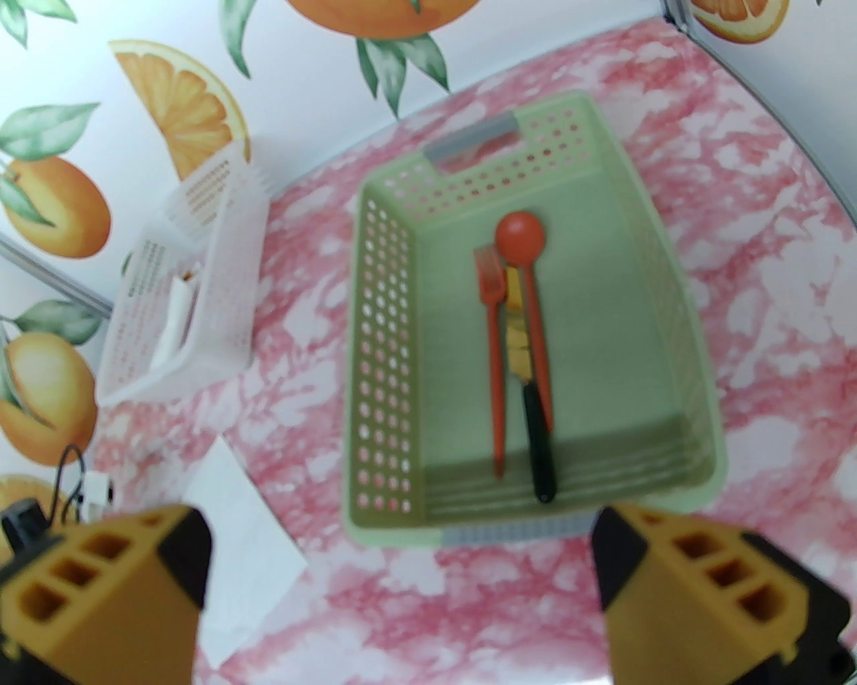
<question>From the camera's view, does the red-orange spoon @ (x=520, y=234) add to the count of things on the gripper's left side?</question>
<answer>no</answer>
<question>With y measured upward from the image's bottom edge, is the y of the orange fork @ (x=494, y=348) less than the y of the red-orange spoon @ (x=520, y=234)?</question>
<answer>yes</answer>
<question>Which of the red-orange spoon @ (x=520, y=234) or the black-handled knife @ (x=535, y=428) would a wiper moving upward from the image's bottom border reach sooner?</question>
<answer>the black-handled knife</answer>
